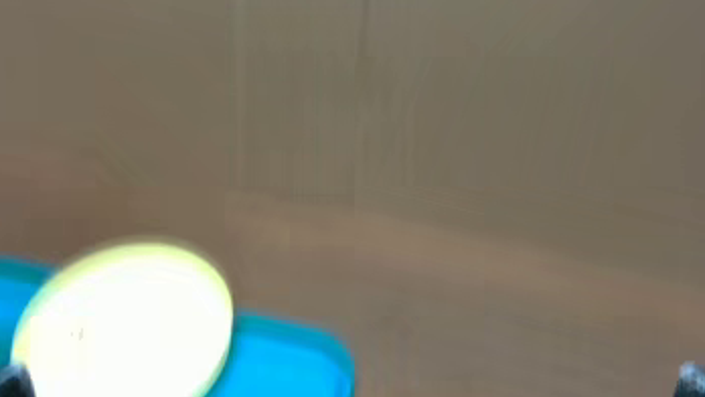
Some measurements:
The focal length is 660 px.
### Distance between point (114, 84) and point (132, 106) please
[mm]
33mm.

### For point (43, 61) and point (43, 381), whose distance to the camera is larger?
Point (43, 61).

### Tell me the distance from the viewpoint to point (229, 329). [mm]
591mm.

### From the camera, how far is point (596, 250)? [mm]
714mm.

